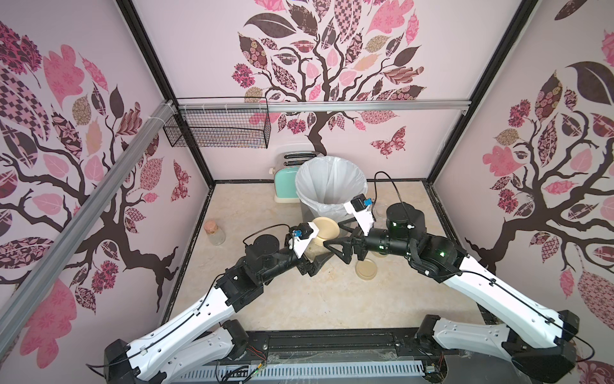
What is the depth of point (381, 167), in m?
1.181
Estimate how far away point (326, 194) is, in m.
1.017
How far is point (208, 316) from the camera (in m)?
0.459
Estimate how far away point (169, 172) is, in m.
0.870
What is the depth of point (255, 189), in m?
1.216
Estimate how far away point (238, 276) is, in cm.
51.9
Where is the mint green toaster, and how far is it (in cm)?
(285, 175), 102.5 cm
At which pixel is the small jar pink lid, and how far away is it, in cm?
(215, 234), 93.8 cm
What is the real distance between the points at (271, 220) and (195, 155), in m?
0.471
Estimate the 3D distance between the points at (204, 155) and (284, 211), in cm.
48.5
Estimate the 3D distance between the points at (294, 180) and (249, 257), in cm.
41.1
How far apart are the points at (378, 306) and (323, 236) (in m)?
0.435
